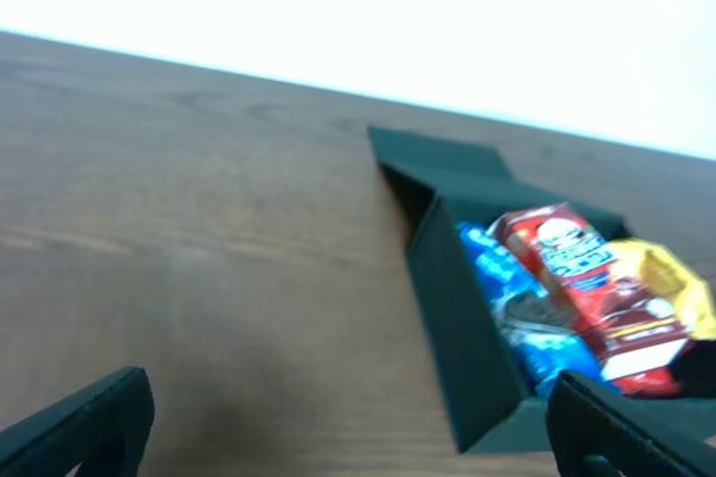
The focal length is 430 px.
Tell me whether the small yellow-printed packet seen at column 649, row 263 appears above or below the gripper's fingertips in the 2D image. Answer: Above.
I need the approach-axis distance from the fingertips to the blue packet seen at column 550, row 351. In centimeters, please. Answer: 12.3 centimeters.
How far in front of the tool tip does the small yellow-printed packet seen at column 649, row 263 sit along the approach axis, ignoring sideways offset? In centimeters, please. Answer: 21.8 centimeters.
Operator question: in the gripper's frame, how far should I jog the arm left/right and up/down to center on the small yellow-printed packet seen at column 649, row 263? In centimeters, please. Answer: Right 23.4 centimeters; down 9.0 centimeters.
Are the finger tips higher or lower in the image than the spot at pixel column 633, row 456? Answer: Higher.
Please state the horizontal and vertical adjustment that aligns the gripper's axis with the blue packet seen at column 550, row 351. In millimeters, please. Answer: Right 118 millimeters; down 95 millimeters.
